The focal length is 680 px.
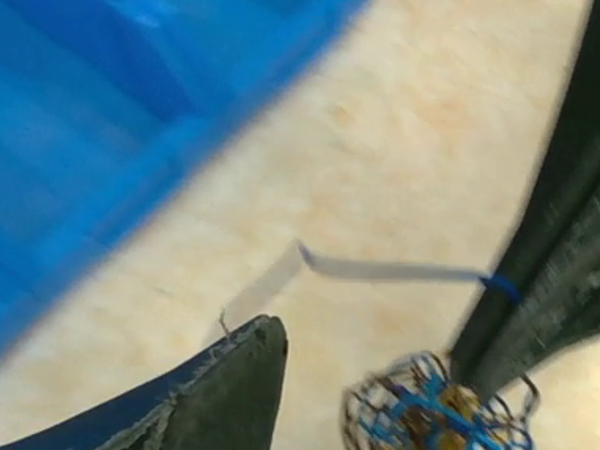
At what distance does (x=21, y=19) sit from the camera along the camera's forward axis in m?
0.554

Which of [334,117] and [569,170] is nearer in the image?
[569,170]

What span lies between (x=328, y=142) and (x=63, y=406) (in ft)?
0.779

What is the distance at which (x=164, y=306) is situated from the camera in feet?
1.489

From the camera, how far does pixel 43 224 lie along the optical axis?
481mm

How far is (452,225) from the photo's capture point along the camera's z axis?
1.516 ft

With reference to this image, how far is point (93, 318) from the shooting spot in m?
0.454

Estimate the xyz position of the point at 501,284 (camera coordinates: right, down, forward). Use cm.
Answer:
(4.8, 1.4, 15.6)

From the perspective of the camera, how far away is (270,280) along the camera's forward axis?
1.494 ft

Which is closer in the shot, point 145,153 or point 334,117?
point 145,153

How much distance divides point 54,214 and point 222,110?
0.131 metres

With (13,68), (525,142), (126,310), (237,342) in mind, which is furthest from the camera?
(13,68)

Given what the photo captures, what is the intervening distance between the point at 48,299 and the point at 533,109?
1.153 feet

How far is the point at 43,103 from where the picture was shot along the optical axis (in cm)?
52.3

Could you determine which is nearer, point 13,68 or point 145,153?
point 145,153

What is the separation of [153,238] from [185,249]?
0.86 inches

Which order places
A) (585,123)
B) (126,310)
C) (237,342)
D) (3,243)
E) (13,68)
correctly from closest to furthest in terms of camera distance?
(237,342) → (585,123) → (3,243) → (126,310) → (13,68)

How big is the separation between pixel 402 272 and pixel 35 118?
27.5cm

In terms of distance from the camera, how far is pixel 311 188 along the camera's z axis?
0.482 metres

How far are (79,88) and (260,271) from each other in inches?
7.54

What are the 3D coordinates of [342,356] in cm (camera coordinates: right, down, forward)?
(2.8, 8.3, 43.0)

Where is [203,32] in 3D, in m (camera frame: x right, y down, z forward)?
(-0.068, -0.145, 0.543)

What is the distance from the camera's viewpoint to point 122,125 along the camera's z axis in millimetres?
510
